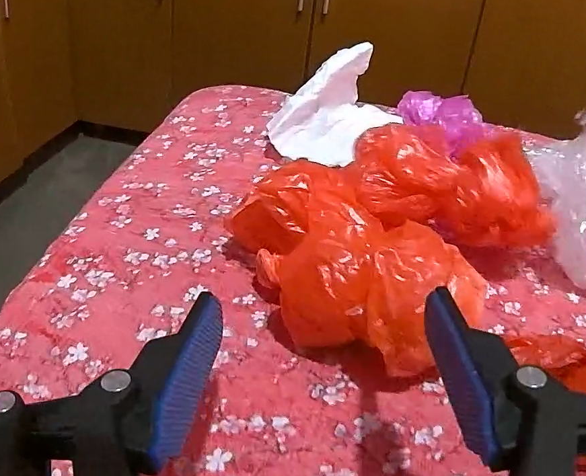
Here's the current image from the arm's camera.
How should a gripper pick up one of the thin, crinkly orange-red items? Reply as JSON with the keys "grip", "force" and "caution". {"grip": "pinch a raised fold between the fingertips", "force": "light but firm enough to stop it slipping", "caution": "lift slowly so the thin plastic does not tear or drag its neighbours along"}
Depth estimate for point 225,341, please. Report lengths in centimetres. 18.6
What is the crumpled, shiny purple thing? A crumpled plastic bag
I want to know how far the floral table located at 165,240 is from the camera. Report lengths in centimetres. 23.3
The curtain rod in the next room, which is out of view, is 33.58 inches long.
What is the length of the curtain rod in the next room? The curtain rod in the next room is 33.58 inches long.
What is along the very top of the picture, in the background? Brown cabinet doors
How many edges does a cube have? A cube has 12 edges.
